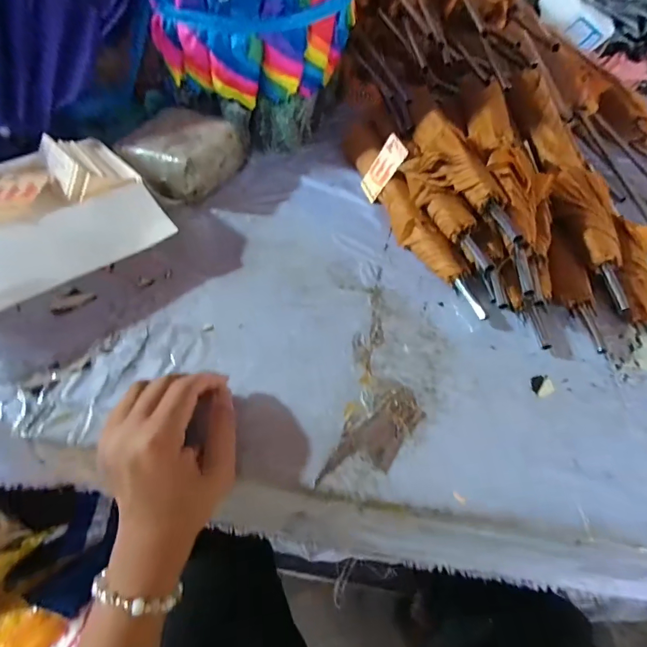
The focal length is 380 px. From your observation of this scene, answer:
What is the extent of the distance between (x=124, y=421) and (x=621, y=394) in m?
0.395

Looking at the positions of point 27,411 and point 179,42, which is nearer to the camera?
point 27,411

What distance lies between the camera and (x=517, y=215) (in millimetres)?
347

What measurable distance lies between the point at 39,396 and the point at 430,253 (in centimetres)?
37.6

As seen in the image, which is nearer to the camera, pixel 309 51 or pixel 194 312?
pixel 194 312

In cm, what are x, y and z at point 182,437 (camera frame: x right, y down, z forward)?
(-8.9, 7.2, 24.2)

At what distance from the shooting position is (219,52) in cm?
43.3

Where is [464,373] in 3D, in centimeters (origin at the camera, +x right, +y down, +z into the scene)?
(12.3, 4.4, 33.2)

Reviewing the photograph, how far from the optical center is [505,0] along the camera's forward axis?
0.581 meters

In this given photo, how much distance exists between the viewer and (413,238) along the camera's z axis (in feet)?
1.374

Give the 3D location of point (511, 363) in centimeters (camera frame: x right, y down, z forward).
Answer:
(17.0, 3.6, 34.4)

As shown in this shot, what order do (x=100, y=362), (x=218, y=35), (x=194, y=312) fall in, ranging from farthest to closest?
(x=218, y=35) → (x=194, y=312) → (x=100, y=362)

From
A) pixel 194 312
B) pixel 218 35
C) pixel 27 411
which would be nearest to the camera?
pixel 27 411

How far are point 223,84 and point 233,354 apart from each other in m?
0.341

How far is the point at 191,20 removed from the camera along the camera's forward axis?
424 millimetres

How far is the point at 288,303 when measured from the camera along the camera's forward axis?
372mm

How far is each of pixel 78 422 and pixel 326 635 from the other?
82.9cm

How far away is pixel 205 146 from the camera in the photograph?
0.437 m

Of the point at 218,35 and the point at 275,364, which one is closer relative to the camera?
the point at 275,364

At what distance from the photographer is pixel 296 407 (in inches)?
11.96

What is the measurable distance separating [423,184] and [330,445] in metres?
0.279

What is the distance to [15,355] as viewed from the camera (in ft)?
1.038

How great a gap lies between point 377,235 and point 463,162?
0.118 m
